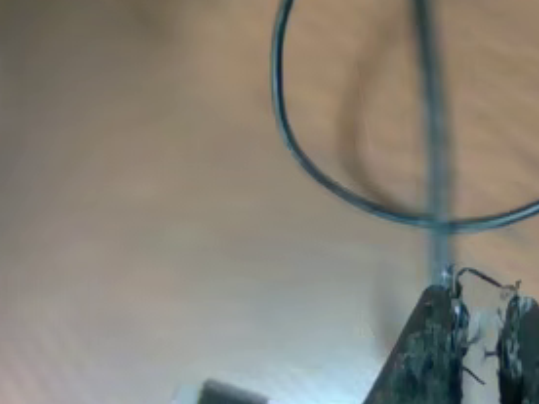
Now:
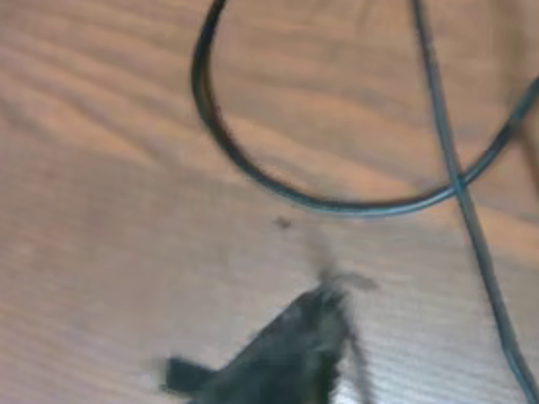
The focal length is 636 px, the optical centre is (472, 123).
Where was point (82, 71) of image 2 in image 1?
[517, 175]
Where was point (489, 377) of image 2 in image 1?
out of view
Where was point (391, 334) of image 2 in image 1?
out of view
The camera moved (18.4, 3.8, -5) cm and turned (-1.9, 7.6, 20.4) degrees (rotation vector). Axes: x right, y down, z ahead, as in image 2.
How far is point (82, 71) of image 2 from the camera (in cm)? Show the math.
Match in image 1: (517, 175)
Lens distortion: small
Corrected for the turn = (517, 175) rotated by (1.9, -7.6, -20.4) degrees = (446, 150)
Shift in x = 446 - 82 = 364 px
Pixels from centre = 446 - 472 = -26 px
Depth = (focal length · move right - pixels from centre · move ahead) / shift = (636 · 18.4 - (-26) · (-5)) / 364 = (11702.4 - 130) / 364 = 11572.4 / 364 = 31.8 cm
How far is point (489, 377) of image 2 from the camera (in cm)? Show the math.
Match in image 1: out of view, so can't triangulate
Depth ≈ 24.7 cm
